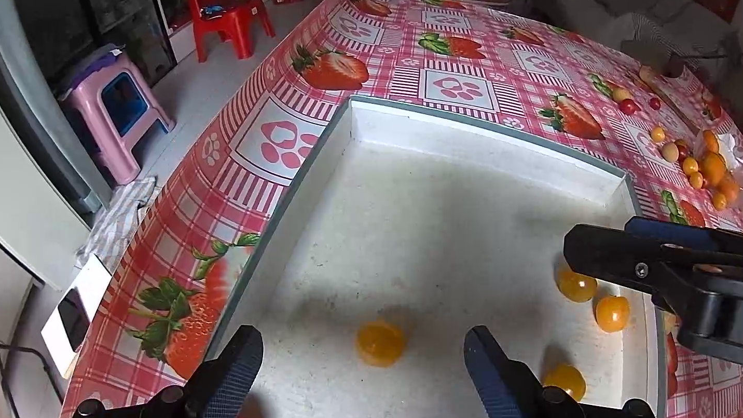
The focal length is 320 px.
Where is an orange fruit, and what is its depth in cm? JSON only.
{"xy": [381, 343], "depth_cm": 12.9}
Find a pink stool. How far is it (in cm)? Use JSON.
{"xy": [116, 118], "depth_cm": 89.6}
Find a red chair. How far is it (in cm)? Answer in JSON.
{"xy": [224, 16], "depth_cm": 130.4}
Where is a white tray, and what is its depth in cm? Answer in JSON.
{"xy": [489, 134], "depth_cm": 19.2}
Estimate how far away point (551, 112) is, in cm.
26.5
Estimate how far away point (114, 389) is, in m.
0.101
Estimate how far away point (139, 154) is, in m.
1.079
